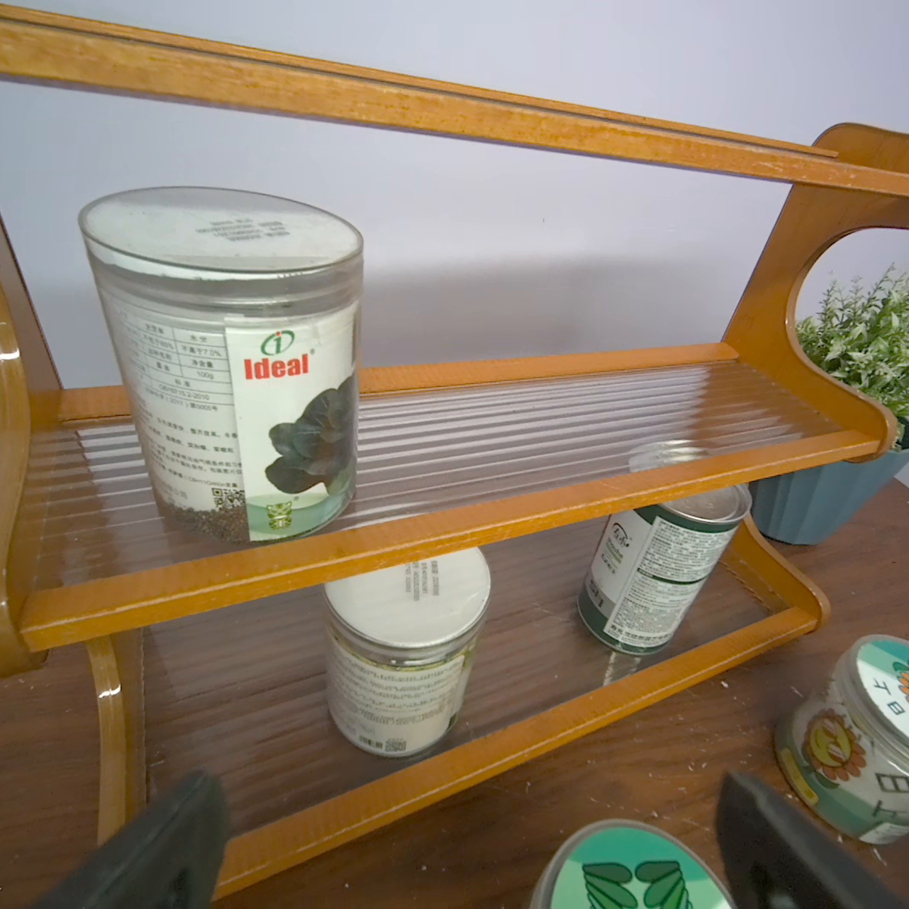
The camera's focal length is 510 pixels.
Planning a pinch grasp on the mid-tier jar: how wide is it (mm)? Just the number.
76
Depth to the mid-tier jar, please. Answer in mm. Just the number.
155
